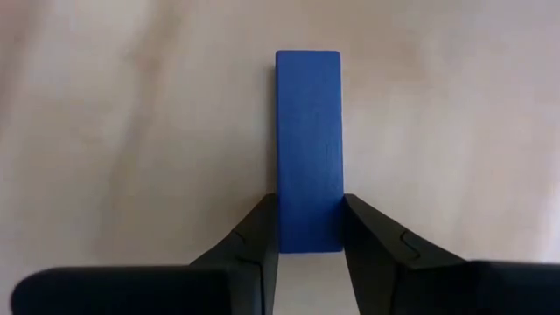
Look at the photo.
Input: what length is the long dark blue block at pixel (308,69)
Round it. Tell me briefly.
Output: Around 7 cm, longest side.
Input: Would the long dark blue block at pixel (308,69) go between two walls 5.3 cm apart? Write 1 for yes and 0 for no.
Output: 1
